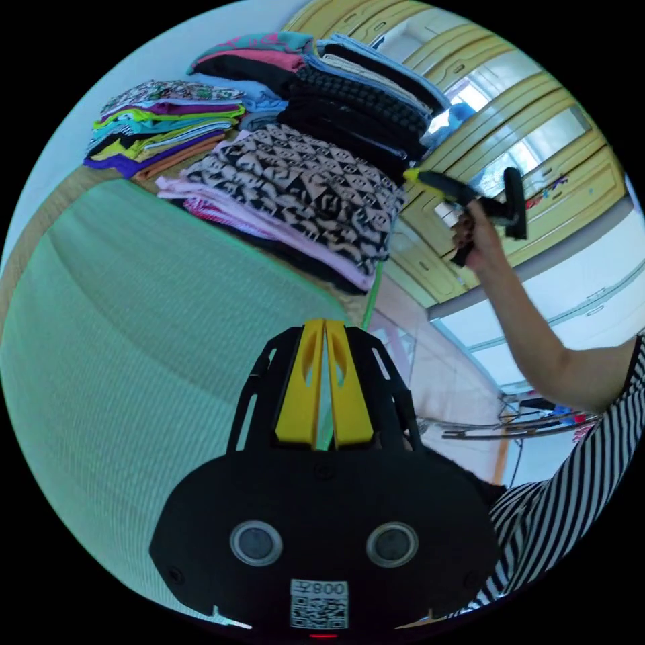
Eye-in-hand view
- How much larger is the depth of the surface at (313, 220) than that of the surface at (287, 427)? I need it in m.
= 0.259
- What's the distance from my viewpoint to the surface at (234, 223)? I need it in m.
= 0.307
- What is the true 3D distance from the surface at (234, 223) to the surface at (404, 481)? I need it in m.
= 0.415
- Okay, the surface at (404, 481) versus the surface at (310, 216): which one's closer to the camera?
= surface at (404, 481)
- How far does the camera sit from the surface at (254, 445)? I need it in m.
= 0.056
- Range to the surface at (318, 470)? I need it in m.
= 0.047
